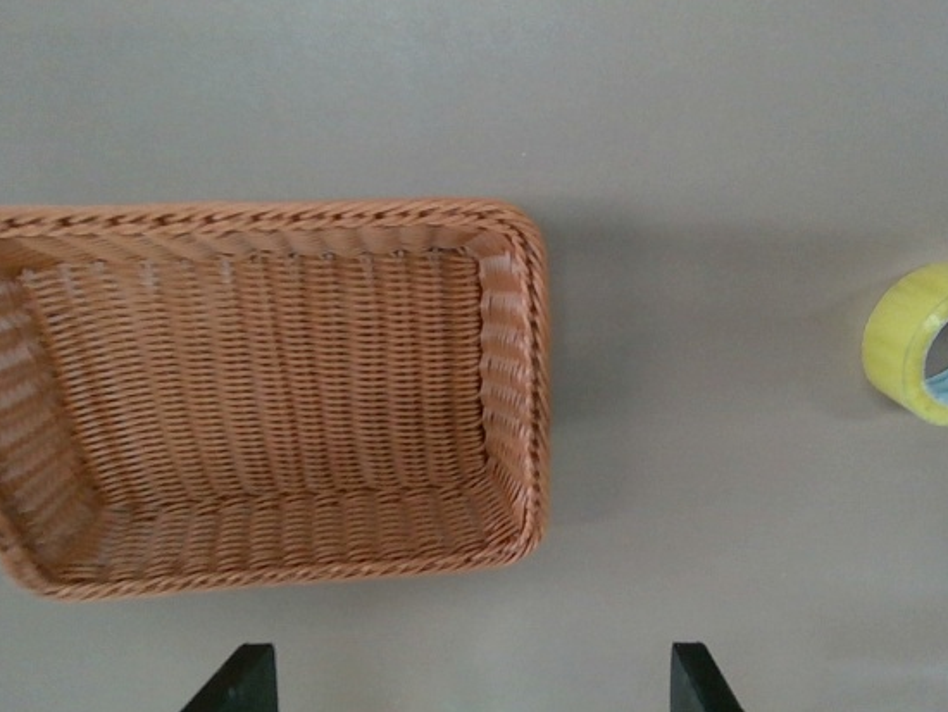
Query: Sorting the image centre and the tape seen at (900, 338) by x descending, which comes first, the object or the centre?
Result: the object
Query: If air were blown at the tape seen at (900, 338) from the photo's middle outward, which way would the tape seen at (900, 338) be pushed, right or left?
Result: right
